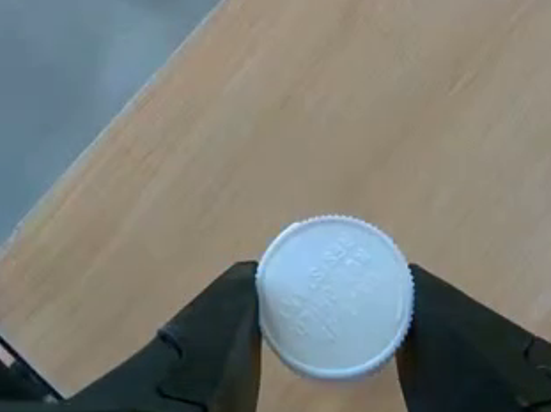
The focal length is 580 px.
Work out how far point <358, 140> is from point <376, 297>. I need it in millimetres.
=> 81 millimetres
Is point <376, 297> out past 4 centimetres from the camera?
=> yes
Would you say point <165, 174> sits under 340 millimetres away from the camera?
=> yes
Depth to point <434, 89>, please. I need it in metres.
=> 0.168 metres
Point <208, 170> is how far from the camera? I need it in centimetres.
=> 16.8 centimetres
